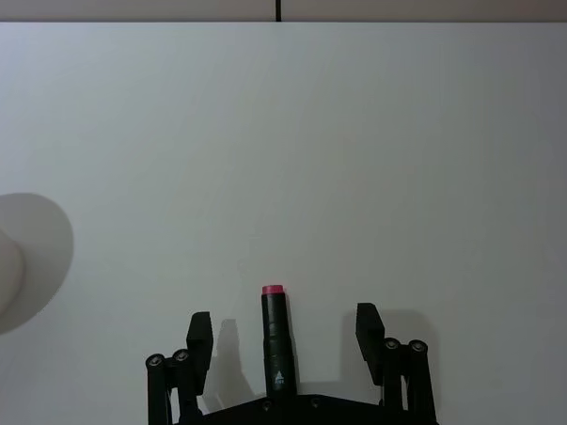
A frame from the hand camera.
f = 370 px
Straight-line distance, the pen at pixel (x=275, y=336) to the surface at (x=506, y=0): 12.6 inches.
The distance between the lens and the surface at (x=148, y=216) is 9.7 inches.
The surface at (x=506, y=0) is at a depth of 11.9 inches.
